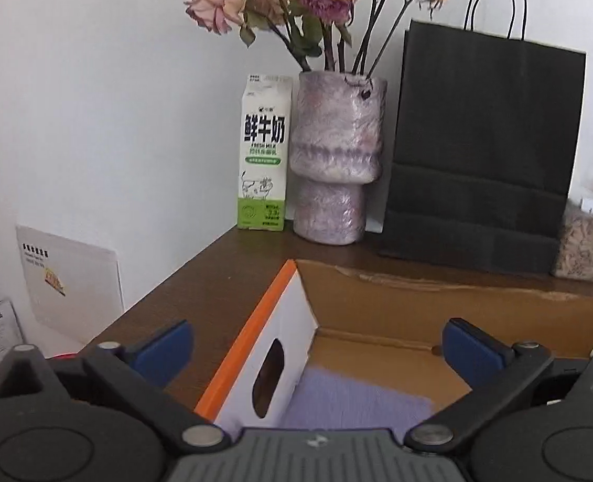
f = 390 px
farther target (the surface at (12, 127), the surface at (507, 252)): the surface at (12, 127)
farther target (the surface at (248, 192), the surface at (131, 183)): the surface at (131, 183)
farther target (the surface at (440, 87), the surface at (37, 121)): the surface at (37, 121)
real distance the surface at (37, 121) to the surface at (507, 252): 1050 mm
